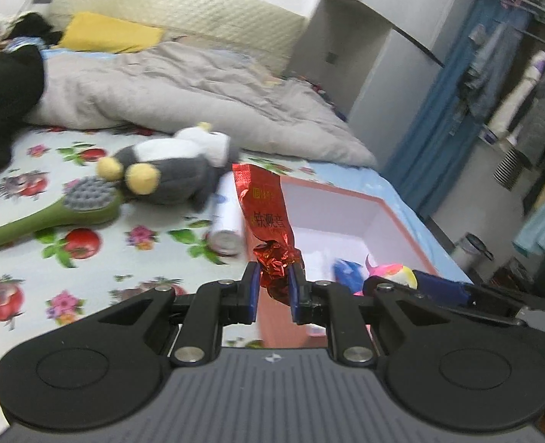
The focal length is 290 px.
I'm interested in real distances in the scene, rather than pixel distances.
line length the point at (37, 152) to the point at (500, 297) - 78.9 centimetres
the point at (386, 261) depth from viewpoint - 59.4 centimetres
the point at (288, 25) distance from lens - 173.8 centimetres
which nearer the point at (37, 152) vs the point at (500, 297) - the point at (500, 297)
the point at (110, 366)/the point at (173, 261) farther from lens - the point at (173, 261)
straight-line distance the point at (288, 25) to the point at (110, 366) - 223.8 centimetres
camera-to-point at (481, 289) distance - 16.6 centimetres
